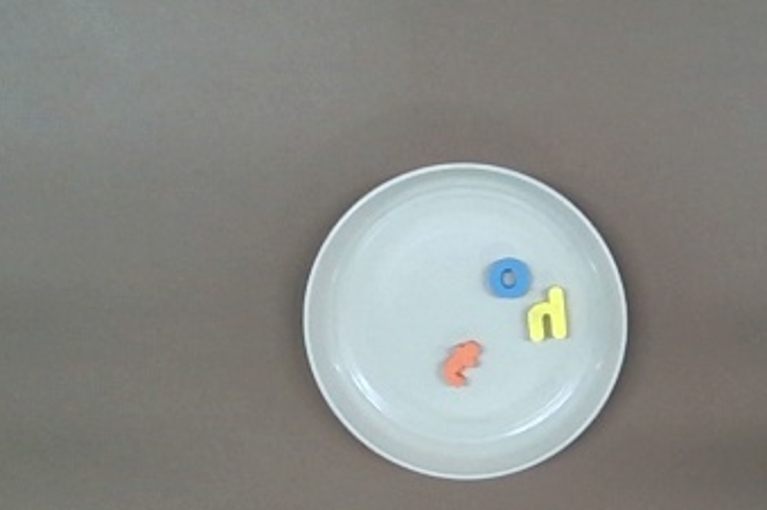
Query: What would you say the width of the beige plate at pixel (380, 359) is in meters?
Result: around 0.200 meters
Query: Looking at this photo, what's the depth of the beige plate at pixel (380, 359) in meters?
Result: around 0.564 meters
